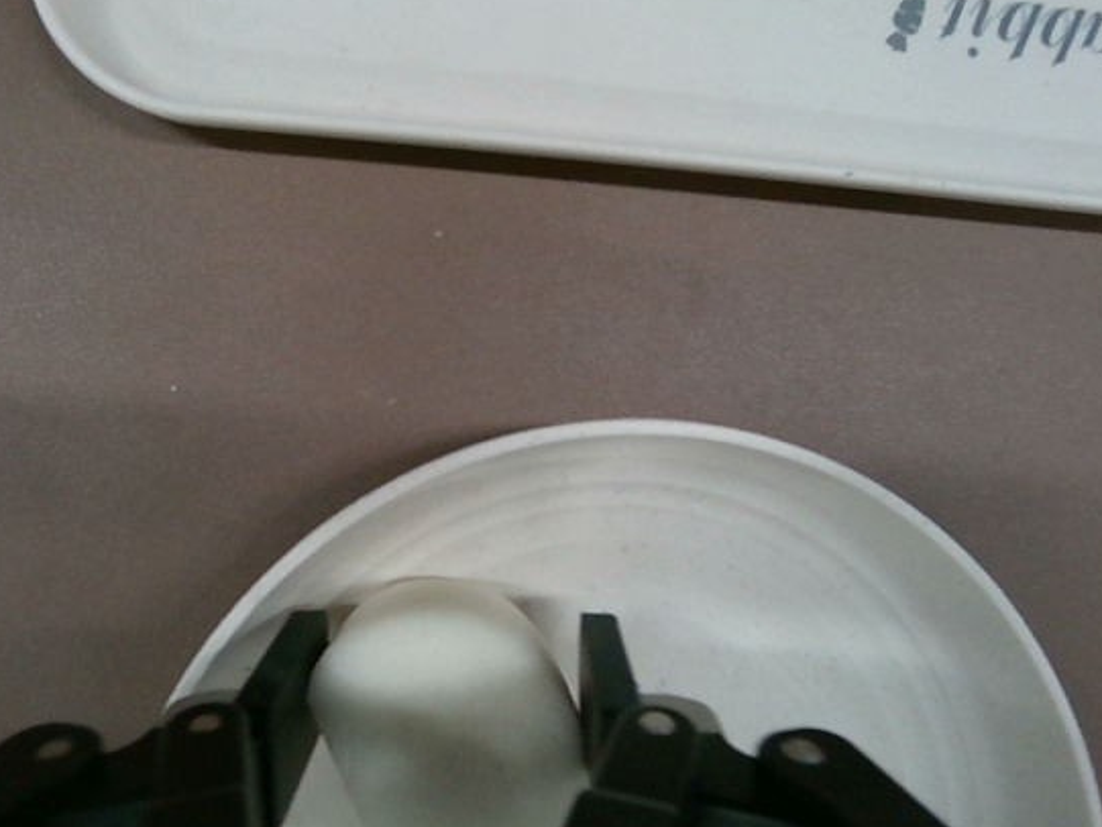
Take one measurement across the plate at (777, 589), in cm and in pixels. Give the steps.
True span ≈ 14.9 cm
Edges: (307, 536), (1060, 686)
Span in the image = sqrt((1060 - 307)^2 + (686 - 536)^2) = 768 px
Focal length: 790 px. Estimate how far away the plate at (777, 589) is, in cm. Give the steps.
Depth = focal length * true span / span in the image = 790 * 14.9 / 768 = 15.3 cm
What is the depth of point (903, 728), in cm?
17.2
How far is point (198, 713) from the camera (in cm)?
11.6
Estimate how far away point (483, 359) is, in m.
0.172
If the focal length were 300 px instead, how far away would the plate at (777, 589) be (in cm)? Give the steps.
Depth = focal length * true span / span in the image = 300 * 14.9 / 768 = 5.8 cm
